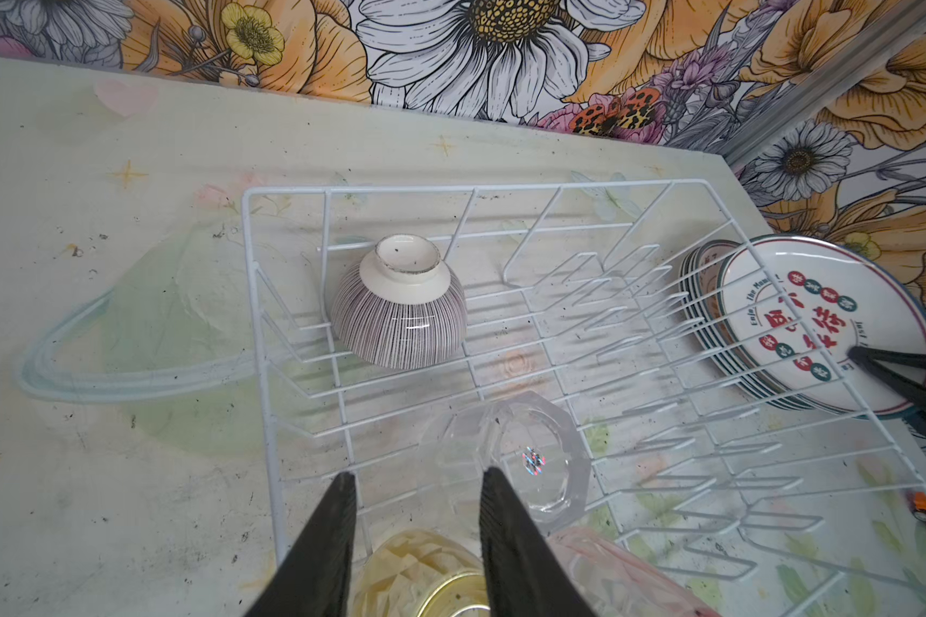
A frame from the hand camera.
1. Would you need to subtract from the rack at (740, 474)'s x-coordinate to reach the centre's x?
yes
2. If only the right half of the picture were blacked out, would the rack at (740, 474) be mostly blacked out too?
yes
